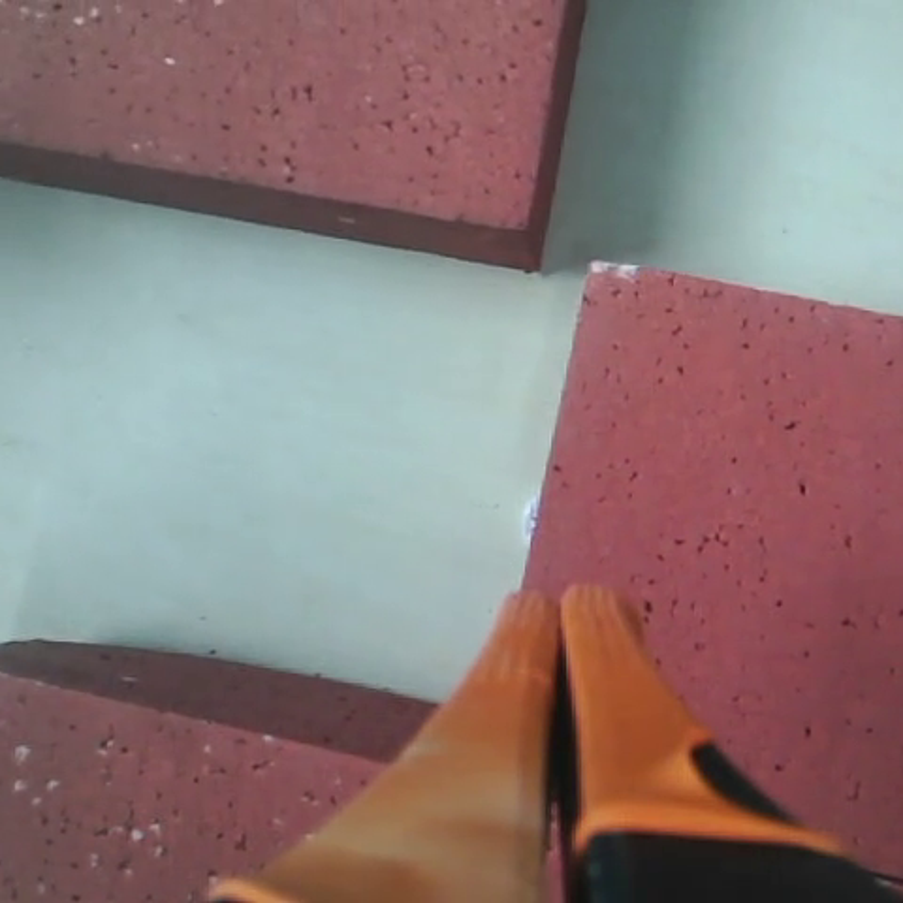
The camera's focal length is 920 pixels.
Q1. Along the gripper's pointing direction, how far is the fingertip plane from the brick at (883, 527)? Report lengths in inches.
A1. 3.1

Q2. Do I correct left or right to get aligned with the brick at (883, 527)?
A2. right

